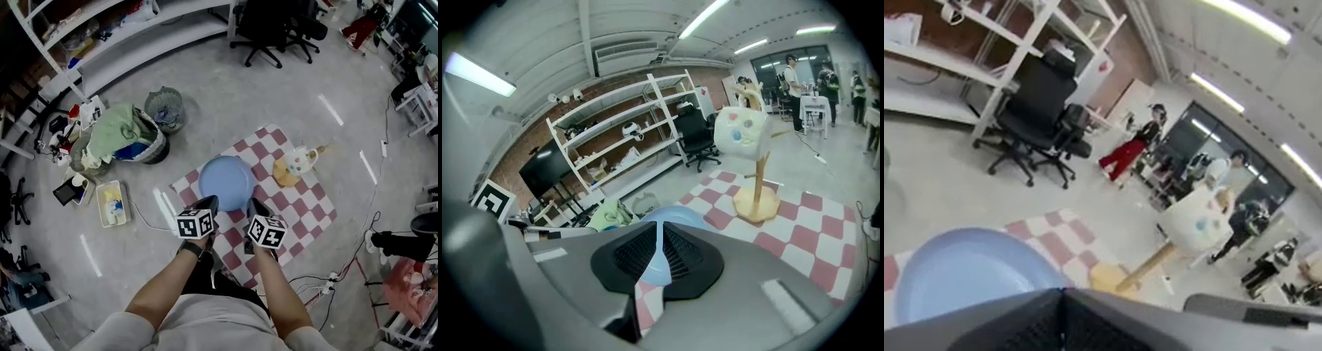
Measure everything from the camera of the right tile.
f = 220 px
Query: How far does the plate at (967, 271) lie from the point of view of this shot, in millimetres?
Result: 262 mm from the camera.
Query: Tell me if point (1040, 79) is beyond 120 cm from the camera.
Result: Yes.
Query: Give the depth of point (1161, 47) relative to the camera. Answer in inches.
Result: That's 158.9 in.
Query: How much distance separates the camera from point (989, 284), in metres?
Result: Depth: 0.276 m.
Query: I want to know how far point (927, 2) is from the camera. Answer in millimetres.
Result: About 1213 mm from the camera.
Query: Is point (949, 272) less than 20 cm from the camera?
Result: No.
